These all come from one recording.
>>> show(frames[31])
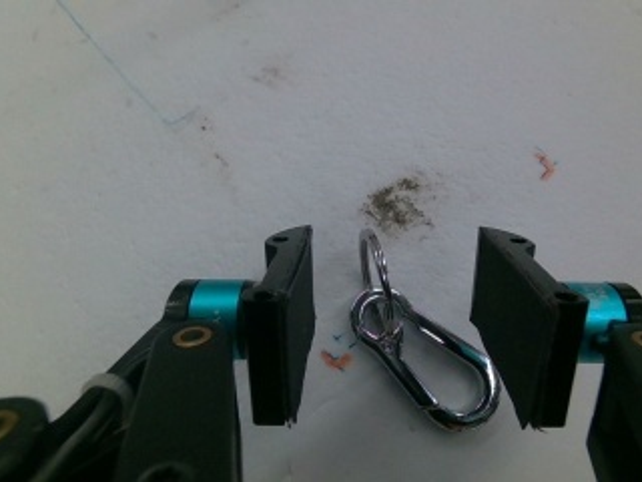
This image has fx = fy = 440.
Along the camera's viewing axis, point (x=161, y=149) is 159 mm out.
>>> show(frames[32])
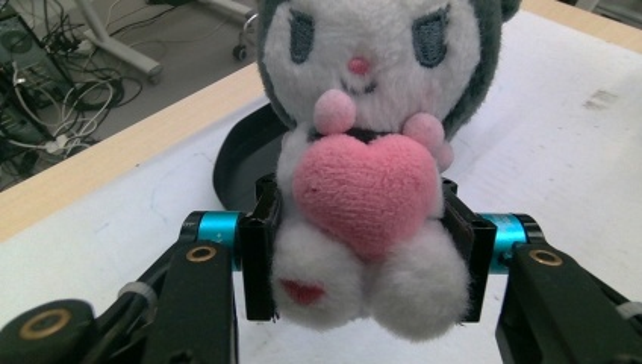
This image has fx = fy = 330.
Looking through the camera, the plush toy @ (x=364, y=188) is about 60 mm away.
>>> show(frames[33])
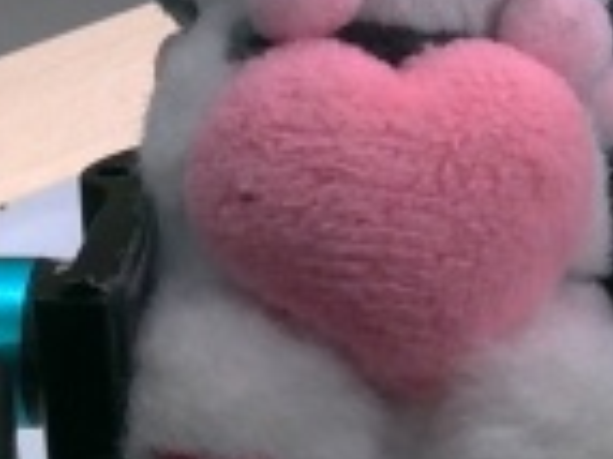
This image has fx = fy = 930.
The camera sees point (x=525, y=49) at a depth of 62 mm.
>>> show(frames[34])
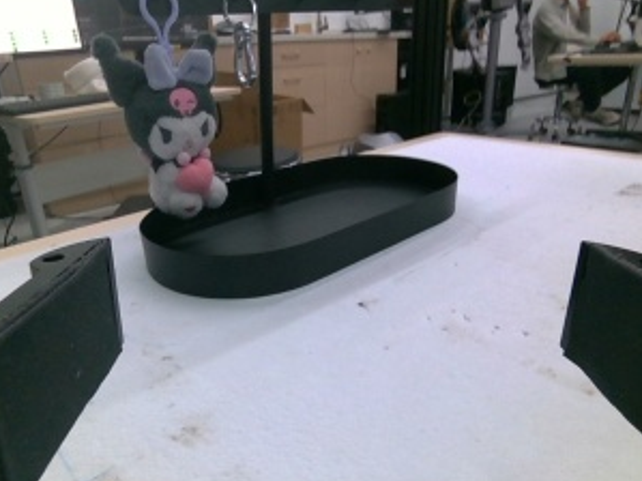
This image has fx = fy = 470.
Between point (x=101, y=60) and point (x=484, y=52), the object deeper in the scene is point (x=484, y=52).
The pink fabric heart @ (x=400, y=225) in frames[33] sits 55 mm from the camera.
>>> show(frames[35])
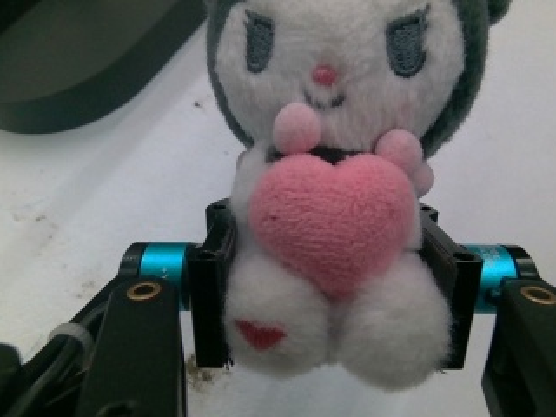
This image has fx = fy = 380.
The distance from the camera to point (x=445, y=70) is 62 mm.
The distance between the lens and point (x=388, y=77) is 61 mm.
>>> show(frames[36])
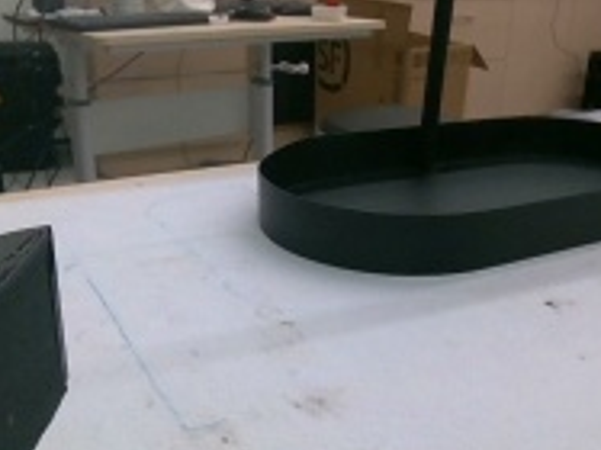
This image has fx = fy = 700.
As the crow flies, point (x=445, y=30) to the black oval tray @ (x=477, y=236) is 174 mm.
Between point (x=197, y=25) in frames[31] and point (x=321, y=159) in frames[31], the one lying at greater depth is point (x=197, y=25) in frames[31].
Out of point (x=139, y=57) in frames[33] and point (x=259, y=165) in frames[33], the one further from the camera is point (x=139, y=57) in frames[33].
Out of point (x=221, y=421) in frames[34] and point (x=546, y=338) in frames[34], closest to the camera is point (x=221, y=421) in frames[34].
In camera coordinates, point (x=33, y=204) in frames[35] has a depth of 219 mm.
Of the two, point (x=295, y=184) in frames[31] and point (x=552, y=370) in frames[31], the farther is point (x=295, y=184) in frames[31].
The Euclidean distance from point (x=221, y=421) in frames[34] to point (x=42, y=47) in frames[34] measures 1679 mm.
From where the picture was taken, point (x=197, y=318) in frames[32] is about 53 mm away.
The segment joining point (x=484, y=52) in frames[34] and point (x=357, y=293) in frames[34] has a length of 3938 mm.
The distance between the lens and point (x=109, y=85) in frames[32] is 1391 mm.
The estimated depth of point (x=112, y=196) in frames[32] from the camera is 316 mm.
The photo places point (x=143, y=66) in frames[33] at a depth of 370 mm.
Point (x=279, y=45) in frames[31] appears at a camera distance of 175 mm.
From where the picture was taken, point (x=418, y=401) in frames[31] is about 119 mm away.
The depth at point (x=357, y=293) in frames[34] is 292 mm.
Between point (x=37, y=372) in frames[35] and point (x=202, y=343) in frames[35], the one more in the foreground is point (x=37, y=372) in frames[35].
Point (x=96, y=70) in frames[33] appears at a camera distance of 369 mm.
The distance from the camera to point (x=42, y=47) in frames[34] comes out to 1448 mm.
